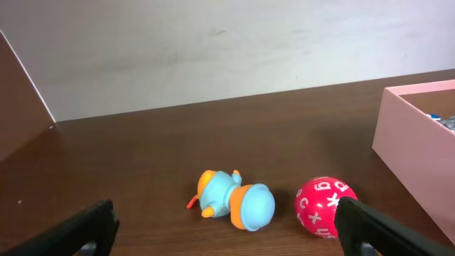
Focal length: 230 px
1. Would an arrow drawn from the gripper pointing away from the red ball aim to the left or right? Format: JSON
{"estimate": "left"}
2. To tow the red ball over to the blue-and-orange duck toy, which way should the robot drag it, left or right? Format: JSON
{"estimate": "left"}
